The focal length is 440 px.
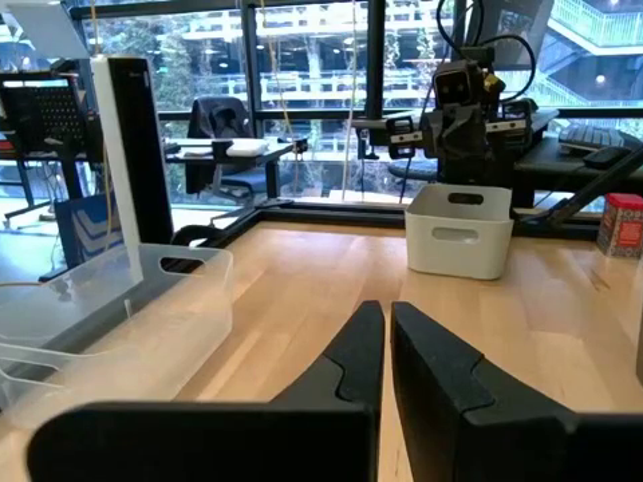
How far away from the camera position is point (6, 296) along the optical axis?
2.500m

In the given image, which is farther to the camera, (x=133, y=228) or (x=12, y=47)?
(x=12, y=47)

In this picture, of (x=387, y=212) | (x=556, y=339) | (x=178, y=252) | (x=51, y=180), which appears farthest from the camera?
(x=51, y=180)

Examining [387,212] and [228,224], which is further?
[387,212]

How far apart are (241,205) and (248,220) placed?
2.573 m

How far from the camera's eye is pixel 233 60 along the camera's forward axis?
3494 mm

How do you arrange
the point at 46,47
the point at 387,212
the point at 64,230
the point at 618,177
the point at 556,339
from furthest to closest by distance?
1. the point at 46,47
2. the point at 64,230
3. the point at 387,212
4. the point at 618,177
5. the point at 556,339

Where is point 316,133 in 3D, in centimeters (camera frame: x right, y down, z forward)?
(-3.5, -86.3, 348.9)

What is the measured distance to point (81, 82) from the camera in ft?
7.096

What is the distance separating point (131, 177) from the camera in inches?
53.61

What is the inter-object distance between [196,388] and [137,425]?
0.357 meters

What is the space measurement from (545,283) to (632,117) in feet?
11.237

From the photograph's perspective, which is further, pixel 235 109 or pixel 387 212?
pixel 235 109

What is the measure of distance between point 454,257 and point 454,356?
484 millimetres

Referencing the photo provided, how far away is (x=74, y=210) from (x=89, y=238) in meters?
0.187

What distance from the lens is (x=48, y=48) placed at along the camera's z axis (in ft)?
10.785

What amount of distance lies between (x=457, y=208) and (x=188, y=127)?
3.010 meters

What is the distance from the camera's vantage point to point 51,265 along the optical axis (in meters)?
2.912

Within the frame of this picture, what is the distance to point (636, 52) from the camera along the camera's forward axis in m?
3.002

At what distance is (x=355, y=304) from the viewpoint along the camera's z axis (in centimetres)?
49.3

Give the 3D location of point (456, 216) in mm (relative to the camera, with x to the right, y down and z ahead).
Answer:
(208, -38, 663)

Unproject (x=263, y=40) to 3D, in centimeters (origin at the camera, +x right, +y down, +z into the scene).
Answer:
(-44.9, -154.9, 337.5)

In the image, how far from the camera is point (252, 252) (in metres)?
0.655
